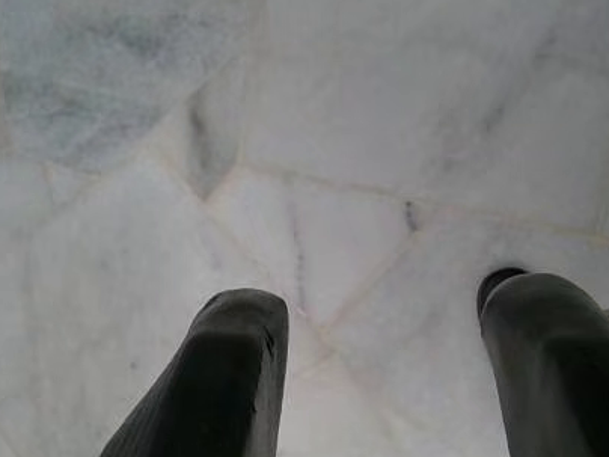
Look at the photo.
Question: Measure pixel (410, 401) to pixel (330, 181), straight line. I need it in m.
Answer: 0.24

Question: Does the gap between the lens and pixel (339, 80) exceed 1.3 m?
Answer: No

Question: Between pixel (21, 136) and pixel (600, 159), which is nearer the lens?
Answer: pixel (600, 159)

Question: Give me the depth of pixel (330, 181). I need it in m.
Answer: 0.64

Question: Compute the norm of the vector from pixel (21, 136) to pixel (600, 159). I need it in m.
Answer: 0.63

